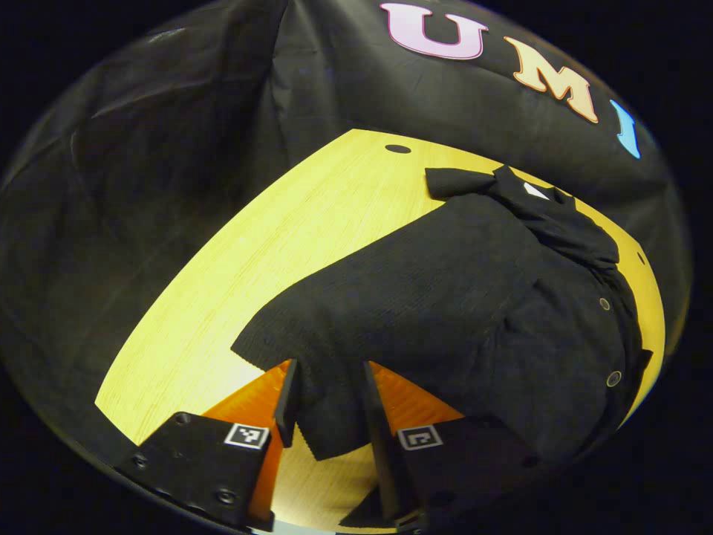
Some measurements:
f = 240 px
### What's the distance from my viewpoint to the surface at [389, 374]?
4.4 inches.

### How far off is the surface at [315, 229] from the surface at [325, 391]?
7.6 inches.

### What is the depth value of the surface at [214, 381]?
5.7 inches.

